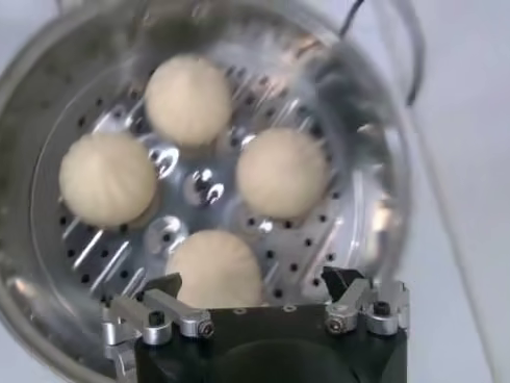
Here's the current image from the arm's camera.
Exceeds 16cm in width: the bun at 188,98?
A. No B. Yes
A
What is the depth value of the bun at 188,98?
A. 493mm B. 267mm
B
